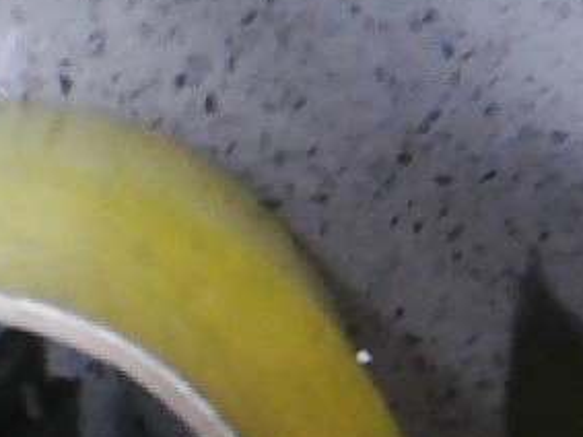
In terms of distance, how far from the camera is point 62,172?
104mm

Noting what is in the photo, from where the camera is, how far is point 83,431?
0.157 m

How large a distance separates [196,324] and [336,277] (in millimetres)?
55

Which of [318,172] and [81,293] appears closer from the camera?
[81,293]

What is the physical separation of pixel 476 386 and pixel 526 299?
16 millimetres

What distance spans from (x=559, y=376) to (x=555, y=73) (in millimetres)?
70

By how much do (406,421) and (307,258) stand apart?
30 millimetres

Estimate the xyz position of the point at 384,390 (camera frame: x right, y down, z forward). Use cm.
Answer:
(1.4, 2.7, 16.3)

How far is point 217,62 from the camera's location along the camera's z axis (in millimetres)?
152

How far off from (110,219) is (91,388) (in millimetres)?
60

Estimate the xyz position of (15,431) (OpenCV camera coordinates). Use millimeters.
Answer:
(-27, 21, 102)

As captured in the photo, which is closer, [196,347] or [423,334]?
[196,347]

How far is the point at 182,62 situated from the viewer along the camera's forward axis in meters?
0.151

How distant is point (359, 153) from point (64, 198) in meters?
0.064

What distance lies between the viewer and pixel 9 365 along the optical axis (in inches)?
3.99

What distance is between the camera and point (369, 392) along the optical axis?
0.115 meters

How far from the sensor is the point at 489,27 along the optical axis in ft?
0.514

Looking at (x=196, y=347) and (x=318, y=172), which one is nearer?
(x=196, y=347)

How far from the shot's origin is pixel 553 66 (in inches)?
6.25

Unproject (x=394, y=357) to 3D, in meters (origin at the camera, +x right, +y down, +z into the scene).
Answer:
(0.016, 0.021, 0.162)

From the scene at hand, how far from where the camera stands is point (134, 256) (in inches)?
4.10
